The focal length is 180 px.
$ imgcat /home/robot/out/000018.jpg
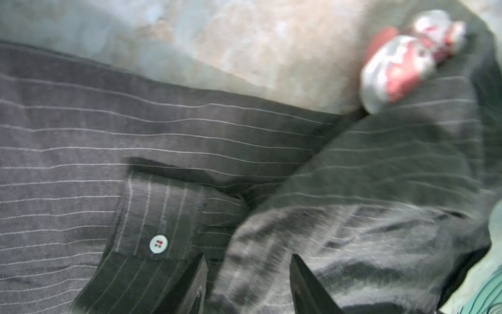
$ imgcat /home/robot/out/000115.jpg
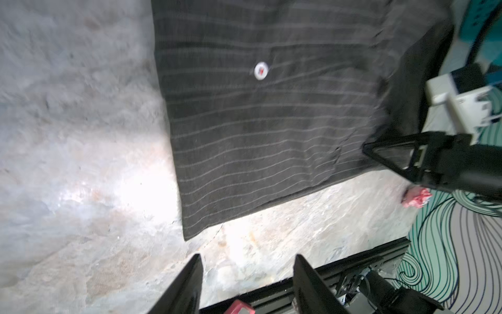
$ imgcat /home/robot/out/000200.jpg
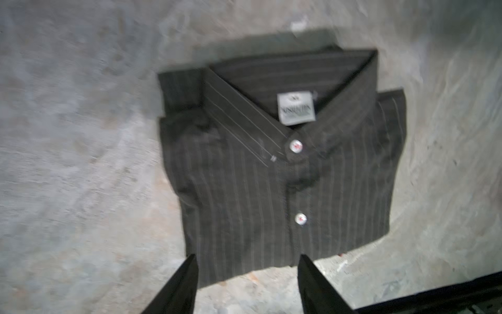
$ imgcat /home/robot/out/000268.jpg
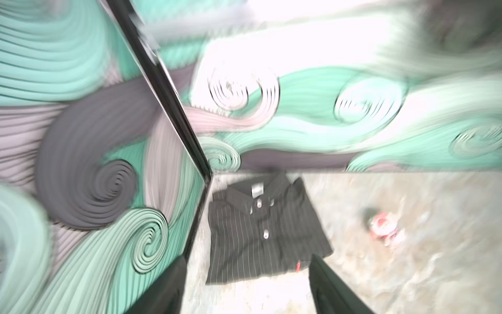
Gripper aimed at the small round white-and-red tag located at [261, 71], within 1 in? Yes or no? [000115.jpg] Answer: no
